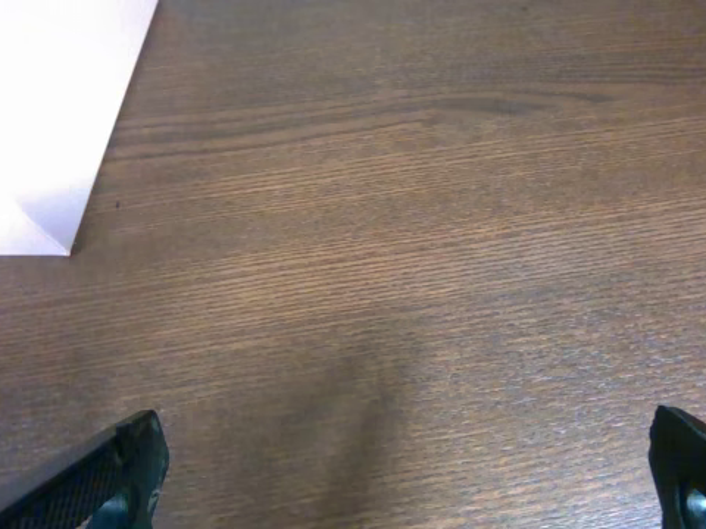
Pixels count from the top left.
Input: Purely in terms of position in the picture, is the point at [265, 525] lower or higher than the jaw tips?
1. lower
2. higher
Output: 1
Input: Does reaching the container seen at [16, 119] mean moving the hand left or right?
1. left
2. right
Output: 1
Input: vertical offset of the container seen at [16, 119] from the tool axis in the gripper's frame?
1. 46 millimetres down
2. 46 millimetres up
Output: 2
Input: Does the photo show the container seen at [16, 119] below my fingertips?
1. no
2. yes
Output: 1
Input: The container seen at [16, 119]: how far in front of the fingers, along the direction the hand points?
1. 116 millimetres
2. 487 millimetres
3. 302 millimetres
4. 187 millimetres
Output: 1
